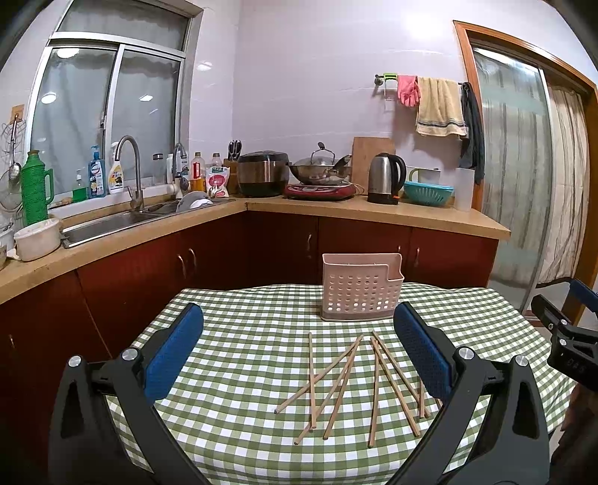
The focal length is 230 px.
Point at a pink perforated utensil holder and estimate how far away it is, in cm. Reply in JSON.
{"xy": [361, 287], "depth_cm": 47.7}
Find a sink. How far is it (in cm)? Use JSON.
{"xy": [108, 224], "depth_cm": 70.2}
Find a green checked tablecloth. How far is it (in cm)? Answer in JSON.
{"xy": [243, 354], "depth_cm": 40.0}
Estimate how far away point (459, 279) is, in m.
0.73
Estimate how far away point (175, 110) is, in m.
1.26
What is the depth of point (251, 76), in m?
1.45
